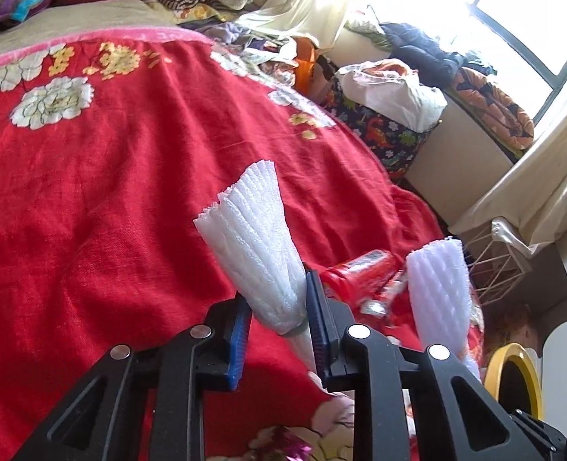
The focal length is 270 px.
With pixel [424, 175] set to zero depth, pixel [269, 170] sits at -123.0 cm.
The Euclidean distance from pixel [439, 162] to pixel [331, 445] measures 148.9 cm.
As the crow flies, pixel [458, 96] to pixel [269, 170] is 147.3 cm.
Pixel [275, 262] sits 9.5 cm from the camera.
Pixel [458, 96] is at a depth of 103.8 cm.
